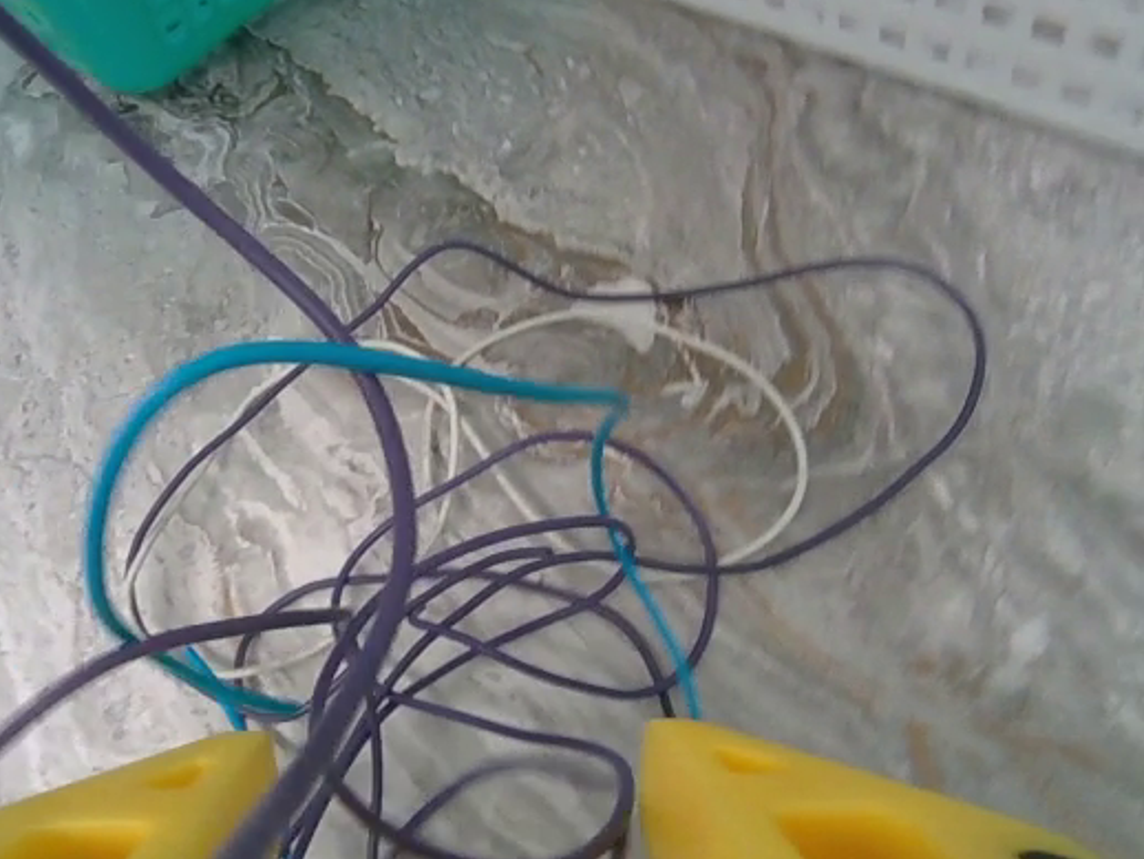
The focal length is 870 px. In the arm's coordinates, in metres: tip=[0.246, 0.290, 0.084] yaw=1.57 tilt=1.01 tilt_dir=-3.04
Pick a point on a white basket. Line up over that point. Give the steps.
White basket: pixel (1017, 9)
Spot straight below the gripper: (522, 846)
Gap right in the image ≈ 0.117 m
Gap up in the image ≈ 0.151 m
Image right, in the arm's axes = (cos(yaw), sin(yaw)) = (cos(1.57), sin(1.57)) = (0.001, 1.000)
Image up, in the arm's axes = (-sin(yaw), cos(yaw)) = (-1.000, 0.001)
Move = gap right * image right + gap up * image up = 0.117 * (0.001, 1.000) + 0.151 * (-1.000, 0.001) = (-0.151, 0.117) m
Goal = tip + move = (0.246, 0.290) + (-0.151, 0.117) = (0.095, 0.407) m
Distance to move = sqrt((-0.151)^2 + 0.117^2) = 0.191 m
Lined up already (within 0.02 m)? 0.191 >= 0.02, so no
